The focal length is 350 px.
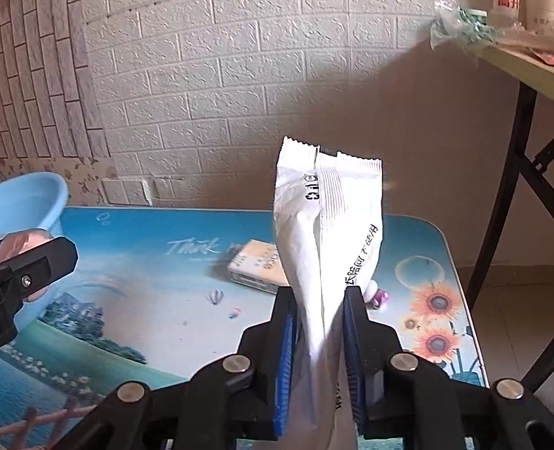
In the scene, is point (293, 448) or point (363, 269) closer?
point (293, 448)

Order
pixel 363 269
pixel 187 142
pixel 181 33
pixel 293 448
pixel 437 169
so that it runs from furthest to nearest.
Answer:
pixel 187 142 → pixel 437 169 → pixel 181 33 → pixel 363 269 → pixel 293 448

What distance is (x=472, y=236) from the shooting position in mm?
861

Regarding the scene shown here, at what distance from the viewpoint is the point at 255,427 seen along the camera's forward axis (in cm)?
6.7

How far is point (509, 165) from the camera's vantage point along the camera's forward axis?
611 millimetres

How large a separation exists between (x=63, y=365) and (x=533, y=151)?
0.928 metres

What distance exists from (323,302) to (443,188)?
31.87 inches

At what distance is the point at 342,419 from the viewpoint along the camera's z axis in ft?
0.299

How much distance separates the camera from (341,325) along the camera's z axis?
0.107 meters

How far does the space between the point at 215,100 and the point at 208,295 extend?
601mm

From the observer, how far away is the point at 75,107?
87.6cm

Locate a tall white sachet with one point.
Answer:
(333, 224)

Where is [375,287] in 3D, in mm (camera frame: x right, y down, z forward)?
(83, 54, 284)

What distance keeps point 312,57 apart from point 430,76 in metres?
0.264

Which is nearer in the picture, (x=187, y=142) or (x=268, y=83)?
(x=268, y=83)

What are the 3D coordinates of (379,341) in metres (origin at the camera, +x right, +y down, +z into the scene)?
(0.027, 0.031, 0.086)

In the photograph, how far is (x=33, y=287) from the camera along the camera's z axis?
132 mm

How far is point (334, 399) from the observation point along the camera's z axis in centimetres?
9.6
